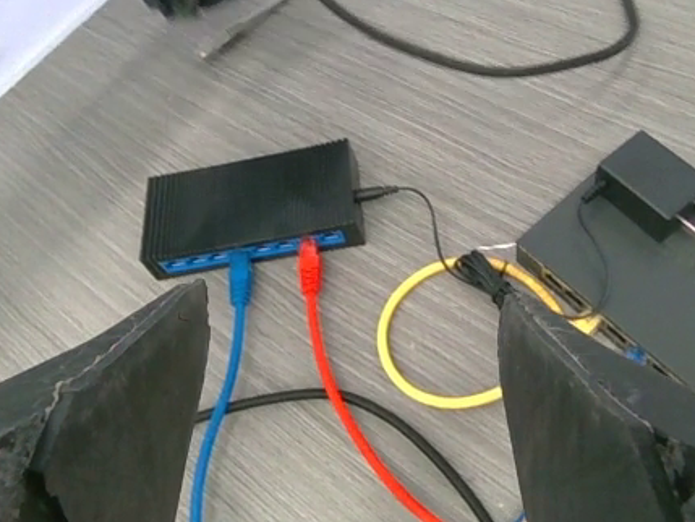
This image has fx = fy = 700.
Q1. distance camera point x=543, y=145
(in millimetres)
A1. 446

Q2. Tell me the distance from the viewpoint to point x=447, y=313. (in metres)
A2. 0.407

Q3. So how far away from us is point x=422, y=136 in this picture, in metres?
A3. 0.470

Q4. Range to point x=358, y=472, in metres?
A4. 0.377

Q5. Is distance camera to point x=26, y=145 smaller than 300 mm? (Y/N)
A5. N

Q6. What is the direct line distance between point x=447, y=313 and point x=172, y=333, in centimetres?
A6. 29.6

